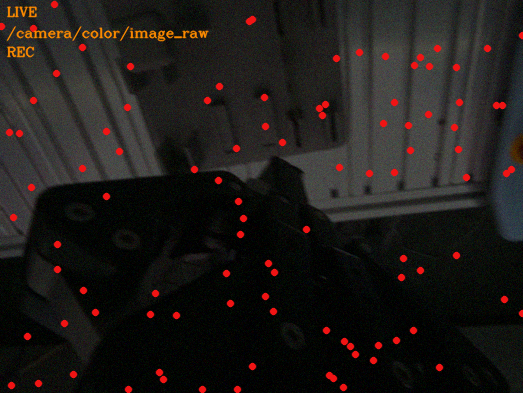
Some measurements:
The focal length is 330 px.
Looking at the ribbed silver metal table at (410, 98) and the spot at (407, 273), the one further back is the spot at (407, 273).
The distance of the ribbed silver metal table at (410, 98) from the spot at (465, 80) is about 5.5 cm.
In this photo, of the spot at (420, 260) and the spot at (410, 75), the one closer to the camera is the spot at (410, 75).
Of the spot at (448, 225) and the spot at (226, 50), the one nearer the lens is the spot at (226, 50).
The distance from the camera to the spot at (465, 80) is 32.5 cm.
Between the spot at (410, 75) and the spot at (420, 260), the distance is 141.5 cm.
